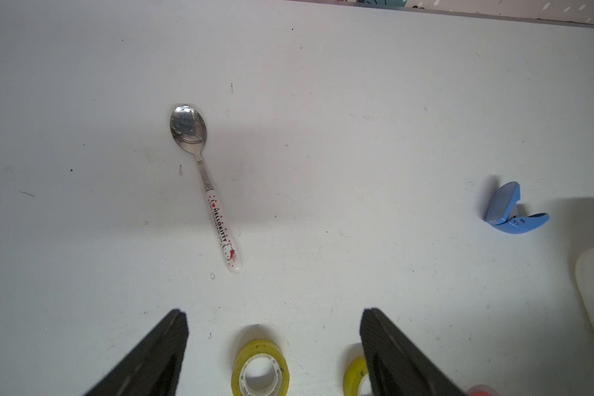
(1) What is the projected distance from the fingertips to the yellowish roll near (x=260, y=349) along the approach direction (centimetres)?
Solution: around 5.7 centimetres
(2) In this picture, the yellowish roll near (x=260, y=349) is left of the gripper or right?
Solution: left
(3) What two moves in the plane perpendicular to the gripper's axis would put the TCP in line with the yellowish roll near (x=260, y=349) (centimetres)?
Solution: left: 1.3 centimetres and down: 12.0 centimetres
